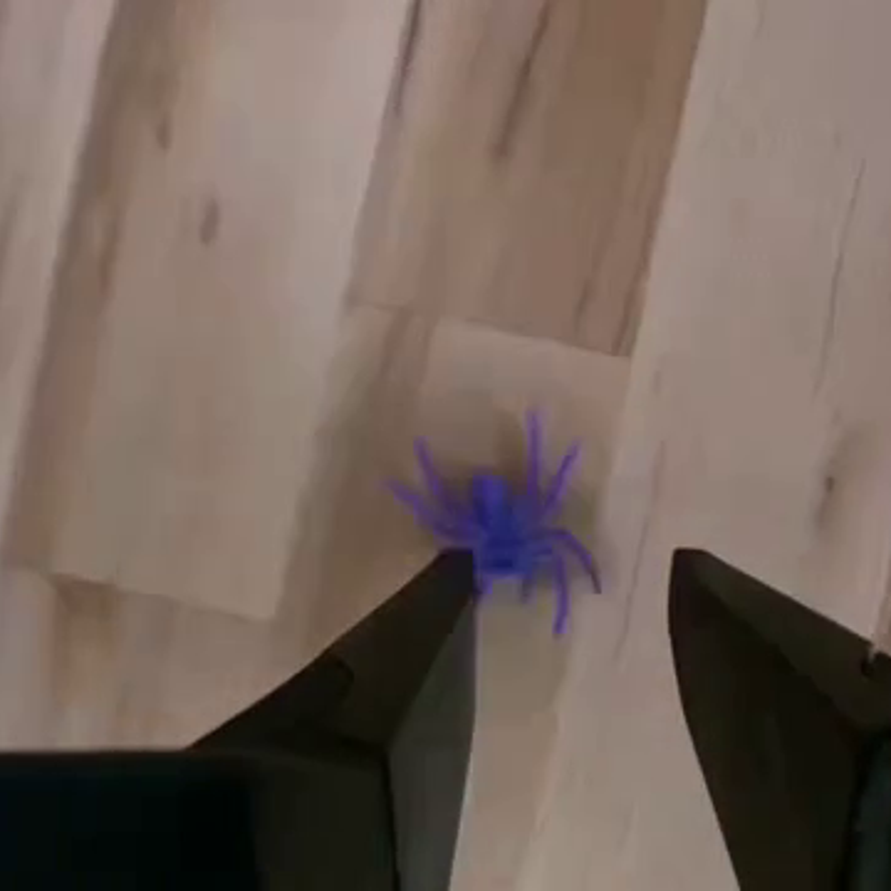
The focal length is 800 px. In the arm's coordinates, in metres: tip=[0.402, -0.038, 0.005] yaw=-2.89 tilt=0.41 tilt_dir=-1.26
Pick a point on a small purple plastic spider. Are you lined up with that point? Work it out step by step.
Small purple plastic spider: pixel (511, 535)
Spot straight below the gripper: (580, 573)
Error right in the picture ≈ -0.010 m
Error up in the picture ≈ 0.006 m
Picture right, in the arm's axes = (cos(yaw), sin(yaw)) = (cos(-2.89), sin(-2.89)) = (-0.969, -0.249)
Picture up, in the arm's axes = (-sin(yaw), cos(yaw)) = (0.249, -0.969)
Move = error right · picture right + error up · picture up = -0.010 · (-0.969, -0.249) + 0.006 · (0.249, -0.969) = (0.011, -0.003) m
New position = tip + move = (0.402, -0.038) + (0.011, -0.003) = (0.413, -0.041) m
Distance to move = √(0.011² + (-0.003)²) = 0.011 m
Lined up (within 0.02 m)? 0.011 < 0.02, so yes
